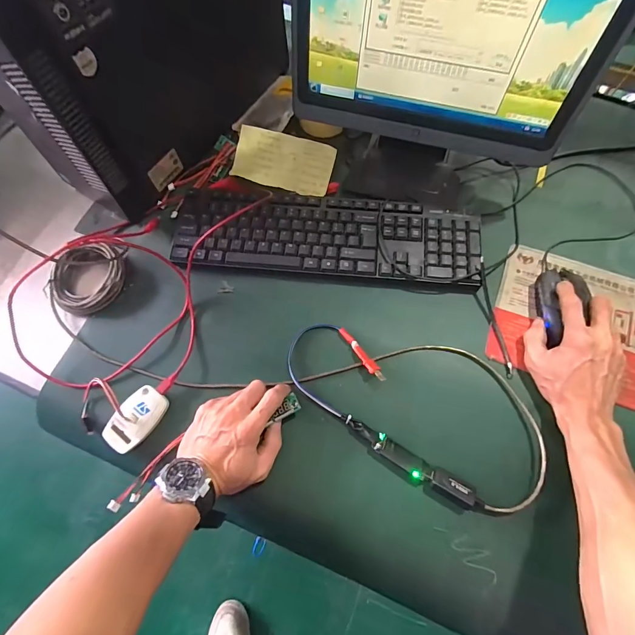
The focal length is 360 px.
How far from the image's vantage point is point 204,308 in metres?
0.49

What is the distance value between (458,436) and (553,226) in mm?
341

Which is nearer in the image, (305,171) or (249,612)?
(305,171)

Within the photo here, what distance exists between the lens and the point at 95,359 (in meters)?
0.48

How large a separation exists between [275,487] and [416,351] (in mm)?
236

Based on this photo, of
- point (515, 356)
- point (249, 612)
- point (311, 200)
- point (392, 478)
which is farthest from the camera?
point (249, 612)

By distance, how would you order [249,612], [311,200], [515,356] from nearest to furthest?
[515,356] → [311,200] → [249,612]

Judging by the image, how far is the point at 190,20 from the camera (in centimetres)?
46.6

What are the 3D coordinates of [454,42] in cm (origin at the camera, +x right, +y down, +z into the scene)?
(14.9, -30.0, 39.6)

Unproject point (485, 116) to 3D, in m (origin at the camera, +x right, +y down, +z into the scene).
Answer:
(0.208, -0.248, 0.448)

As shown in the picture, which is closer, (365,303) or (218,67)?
(365,303)

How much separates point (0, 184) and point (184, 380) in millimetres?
505

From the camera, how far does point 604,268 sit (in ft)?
1.67

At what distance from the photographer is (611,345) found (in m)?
0.40

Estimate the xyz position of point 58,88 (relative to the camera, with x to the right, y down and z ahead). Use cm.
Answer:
(-26.0, -23.0, 36.4)

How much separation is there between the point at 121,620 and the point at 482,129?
1.977 feet

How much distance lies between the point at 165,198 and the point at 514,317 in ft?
1.75

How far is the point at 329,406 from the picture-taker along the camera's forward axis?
0.44 meters

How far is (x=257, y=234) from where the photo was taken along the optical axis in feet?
1.67

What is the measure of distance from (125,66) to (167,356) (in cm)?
34.5

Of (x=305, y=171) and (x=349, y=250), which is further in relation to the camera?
(x=305, y=171)

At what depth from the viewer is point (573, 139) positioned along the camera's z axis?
27.16 inches

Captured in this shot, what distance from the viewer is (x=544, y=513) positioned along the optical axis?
39.3 centimetres
